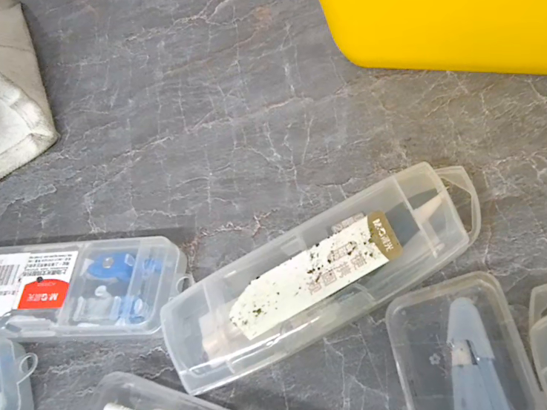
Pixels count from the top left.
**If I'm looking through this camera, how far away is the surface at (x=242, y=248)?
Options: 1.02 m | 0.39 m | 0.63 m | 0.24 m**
0.24 m

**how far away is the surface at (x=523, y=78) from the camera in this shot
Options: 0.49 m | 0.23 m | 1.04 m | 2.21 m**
0.23 m

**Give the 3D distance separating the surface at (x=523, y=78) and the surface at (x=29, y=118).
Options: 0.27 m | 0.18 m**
0.27 m

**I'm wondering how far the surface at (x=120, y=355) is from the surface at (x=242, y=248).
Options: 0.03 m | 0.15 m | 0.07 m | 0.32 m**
0.07 m

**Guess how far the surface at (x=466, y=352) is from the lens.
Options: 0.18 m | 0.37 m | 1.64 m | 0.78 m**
0.18 m

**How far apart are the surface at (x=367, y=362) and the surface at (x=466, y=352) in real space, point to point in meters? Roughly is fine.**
0.04 m

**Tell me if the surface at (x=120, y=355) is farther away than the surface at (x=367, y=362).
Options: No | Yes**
Yes

